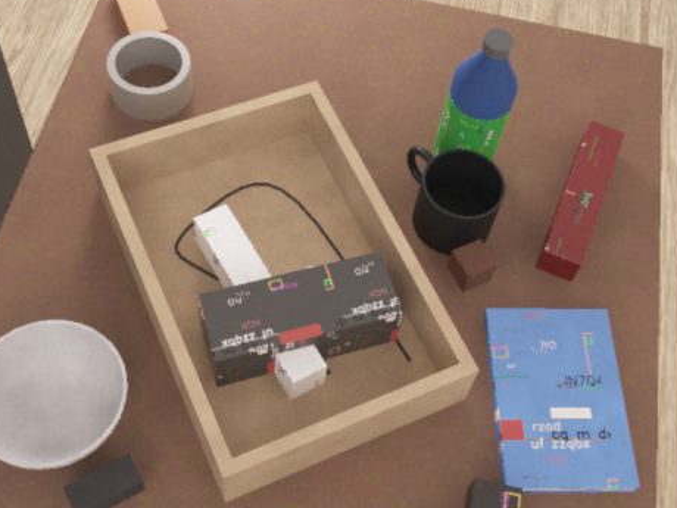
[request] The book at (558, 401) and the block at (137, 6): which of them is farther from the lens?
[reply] The block.
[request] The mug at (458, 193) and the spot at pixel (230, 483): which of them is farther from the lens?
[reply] The mug at (458, 193).
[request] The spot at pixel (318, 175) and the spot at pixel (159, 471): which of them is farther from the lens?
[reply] The spot at pixel (318, 175).
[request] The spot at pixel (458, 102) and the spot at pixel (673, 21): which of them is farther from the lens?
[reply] The spot at pixel (673, 21).
